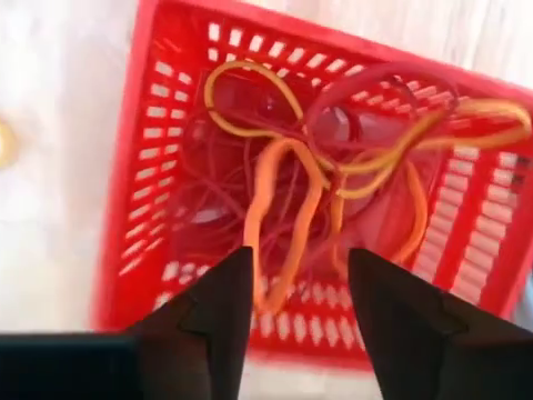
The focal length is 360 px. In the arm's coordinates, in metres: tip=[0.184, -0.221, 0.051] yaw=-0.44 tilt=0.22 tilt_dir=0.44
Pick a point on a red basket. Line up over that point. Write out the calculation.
Red basket: at (495, 190)
Where the gripper would land: (275, 222)
Offset right in the picture ≈ 0.089 m
Offset up in the picture ≈ 0.017 m
Picture right, in the arm's axes = (cos(yaw), sin(yaw)) = (cos(-0.44), sin(-0.44)) = (0.905, -0.426)
Picture up, in the arm's axes = (-sin(yaw), cos(yaw)) = (0.426, 0.905)
Move = offset right × picture right + offset up × picture up = 0.089 × (0.905, -0.426) + 0.017 × (0.426, 0.905) = (0.088, -0.023) m
Goal = tip + move = (0.184, -0.221) + (0.088, -0.023) = (0.272, -0.244) m
Length of the move = √(0.088² + (-0.023)²) = 0.091 m
Lined up already (within 0.02 m)? 0.091 ≥ 0.02, so no
